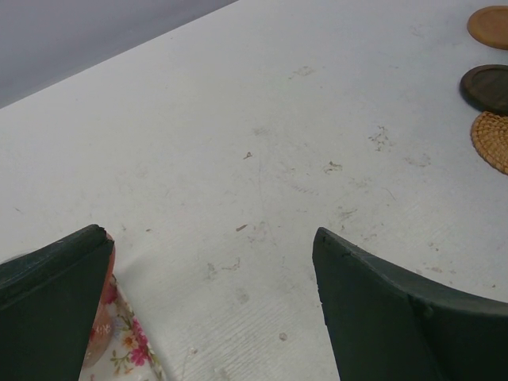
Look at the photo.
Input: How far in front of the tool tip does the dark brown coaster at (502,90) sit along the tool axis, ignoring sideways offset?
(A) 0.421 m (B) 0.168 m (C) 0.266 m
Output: (C)
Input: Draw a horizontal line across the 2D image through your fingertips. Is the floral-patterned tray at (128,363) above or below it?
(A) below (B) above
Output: (A)
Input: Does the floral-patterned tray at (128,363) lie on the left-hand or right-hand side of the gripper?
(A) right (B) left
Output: (B)
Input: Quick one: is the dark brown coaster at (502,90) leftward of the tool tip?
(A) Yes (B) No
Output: (B)
